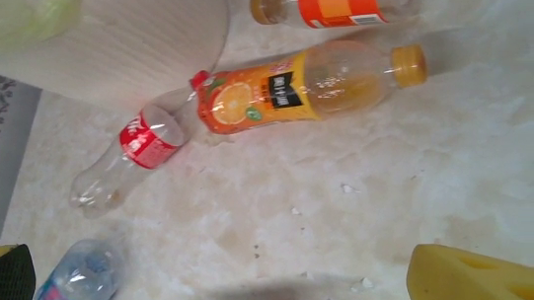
Operator: Which object is farther from the gripper's fingertips in 3D space, the gold-brown cap at (408, 58) or the red-and-white bottle at (164, 125)?
Robot: The red-and-white bottle.
Operator: Horizontally, relative to the orange-label bottle at (241, 99), is the gold-brown cap at (408, 58) left or right in the picture?
Robot: Right.
Operator: Moving the gripper 10 cm ahead, are its fingertips left short of the orange-label bottle at (241, 99)?
Robot: Yes.
